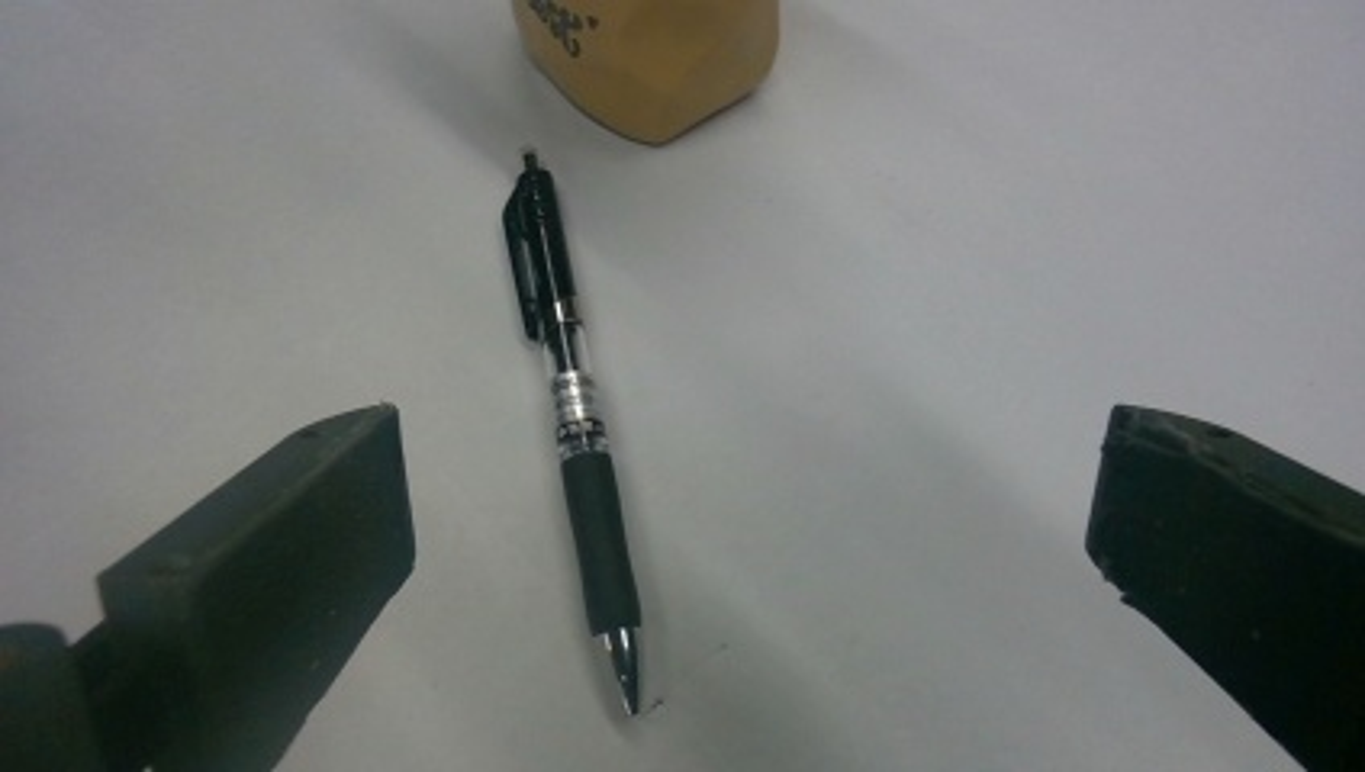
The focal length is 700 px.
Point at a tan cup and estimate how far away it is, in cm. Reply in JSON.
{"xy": [651, 59], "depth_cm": 18.2}
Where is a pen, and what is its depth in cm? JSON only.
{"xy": [548, 297], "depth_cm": 17.6}
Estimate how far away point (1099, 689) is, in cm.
14.6
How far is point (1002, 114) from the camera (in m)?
0.22
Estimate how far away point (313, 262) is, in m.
0.19
